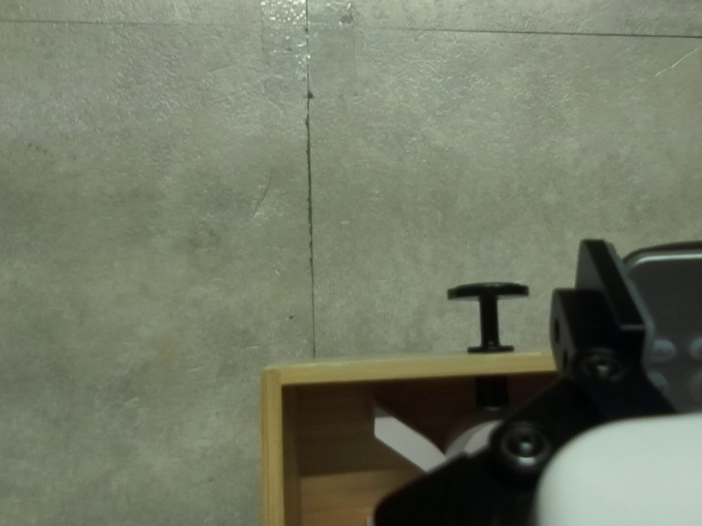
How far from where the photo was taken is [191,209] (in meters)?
0.366

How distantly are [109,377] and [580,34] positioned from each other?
0.327 metres

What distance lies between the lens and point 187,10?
0.375m

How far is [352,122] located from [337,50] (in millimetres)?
43

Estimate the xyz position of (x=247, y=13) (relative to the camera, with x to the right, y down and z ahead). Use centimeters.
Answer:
(-5.7, -13.9, 37.5)

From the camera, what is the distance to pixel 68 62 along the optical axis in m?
0.372

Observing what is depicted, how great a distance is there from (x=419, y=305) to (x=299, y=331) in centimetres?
6.7

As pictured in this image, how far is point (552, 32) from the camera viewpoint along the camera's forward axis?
375 millimetres

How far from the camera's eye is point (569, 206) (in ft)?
1.202

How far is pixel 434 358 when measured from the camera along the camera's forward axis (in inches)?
8.19

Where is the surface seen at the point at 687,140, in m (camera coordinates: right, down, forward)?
(0.202, -0.074, 0.369)

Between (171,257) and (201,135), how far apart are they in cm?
6.8

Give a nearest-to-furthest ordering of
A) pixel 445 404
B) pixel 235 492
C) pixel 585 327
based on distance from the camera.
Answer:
pixel 585 327 → pixel 445 404 → pixel 235 492

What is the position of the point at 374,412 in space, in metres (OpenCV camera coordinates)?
(0.009, 0.052, 0.229)

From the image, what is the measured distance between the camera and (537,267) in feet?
1.193

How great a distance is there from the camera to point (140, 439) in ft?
1.171

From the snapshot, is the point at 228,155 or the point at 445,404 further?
the point at 228,155

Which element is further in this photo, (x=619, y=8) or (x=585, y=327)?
(x=619, y=8)

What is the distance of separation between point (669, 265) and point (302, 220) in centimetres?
24.2

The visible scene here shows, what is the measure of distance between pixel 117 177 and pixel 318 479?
20.0 cm

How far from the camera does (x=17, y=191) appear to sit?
367 mm

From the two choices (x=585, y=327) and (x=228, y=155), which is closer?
(x=585, y=327)

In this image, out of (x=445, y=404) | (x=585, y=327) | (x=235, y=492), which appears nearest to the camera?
(x=585, y=327)
